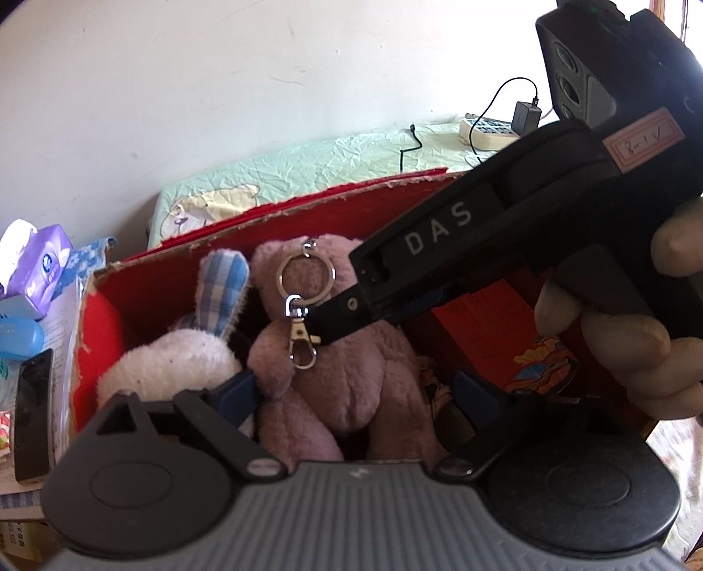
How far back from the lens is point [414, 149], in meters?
About 0.527 meters
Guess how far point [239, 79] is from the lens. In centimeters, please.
About 41.6 centimeters
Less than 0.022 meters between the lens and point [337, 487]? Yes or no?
No
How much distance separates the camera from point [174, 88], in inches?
About 14.7 inches
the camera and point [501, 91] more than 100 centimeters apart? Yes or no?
No
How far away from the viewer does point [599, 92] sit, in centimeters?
About 7.4 centimeters
